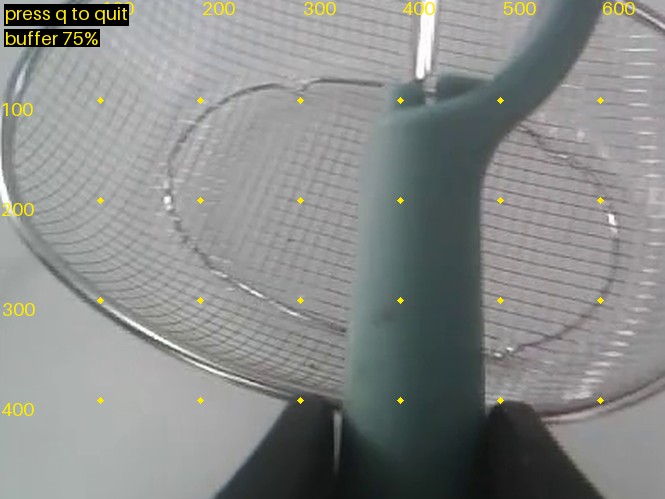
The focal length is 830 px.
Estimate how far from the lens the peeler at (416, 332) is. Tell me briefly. Maybe 10.6 cm.
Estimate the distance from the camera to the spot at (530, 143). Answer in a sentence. It's about 38.9 cm away.
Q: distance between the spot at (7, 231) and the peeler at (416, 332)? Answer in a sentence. I get 35.4 cm.
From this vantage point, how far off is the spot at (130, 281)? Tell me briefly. 35.7 cm, roughly.
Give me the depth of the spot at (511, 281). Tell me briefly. Roughly 36.2 cm.
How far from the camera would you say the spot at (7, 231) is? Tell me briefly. Estimated at 41.9 cm.
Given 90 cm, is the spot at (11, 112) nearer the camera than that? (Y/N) Y.
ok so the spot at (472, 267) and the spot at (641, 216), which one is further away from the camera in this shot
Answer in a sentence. I think the spot at (641, 216).
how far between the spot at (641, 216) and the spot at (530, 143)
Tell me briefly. roughly 6.4 cm
